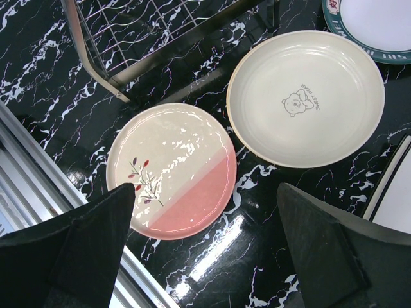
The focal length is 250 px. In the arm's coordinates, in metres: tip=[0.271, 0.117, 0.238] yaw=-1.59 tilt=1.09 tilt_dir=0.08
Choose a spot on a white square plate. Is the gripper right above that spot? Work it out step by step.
White square plate: at (398, 200)
Where the gripper would land: (236, 201)
Gap right in the image ≈ 0.198 m
Gap up in the image ≈ -0.003 m
Image right, in the arm's axes = (cos(yaw), sin(yaw)) = (cos(-1.59), sin(-1.59)) = (-0.019, -1.000)
Image up, in the arm's axes = (-sin(yaw), cos(yaw)) = (1.000, -0.019)
Move = gap right · image right + gap up · image up = 0.198 · (-0.019, -1.000) + (-0.003) · (1.000, -0.019) = (-0.007, -0.198) m
New position = tip + move = (0.271, 0.117) + (-0.007, -0.198) = (0.264, -0.081) m
Distance to move = √((-0.007)² + (-0.198)²) = 0.198 m
Lined up (within 0.02 m)? 0.198 ≥ 0.02, so no
